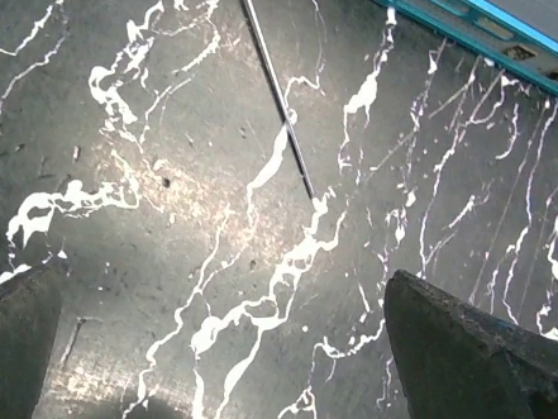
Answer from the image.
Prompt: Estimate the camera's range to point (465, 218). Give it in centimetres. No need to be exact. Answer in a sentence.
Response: From where the picture was taken, point (465, 218) is about 36 centimetres away.

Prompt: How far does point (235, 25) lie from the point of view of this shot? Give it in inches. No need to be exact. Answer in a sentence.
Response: The camera is separated from point (235, 25) by 11 inches.

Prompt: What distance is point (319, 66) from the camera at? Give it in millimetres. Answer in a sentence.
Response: Along the camera's viewing axis, point (319, 66) is 312 millimetres out.

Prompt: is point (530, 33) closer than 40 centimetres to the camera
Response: Yes

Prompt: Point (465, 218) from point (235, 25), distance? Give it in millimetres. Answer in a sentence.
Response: The straight-line distance between point (465, 218) and point (235, 25) is 186 millimetres.

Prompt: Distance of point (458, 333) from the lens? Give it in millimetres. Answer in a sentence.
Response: Point (458, 333) lies at roughly 105 millimetres from the camera.

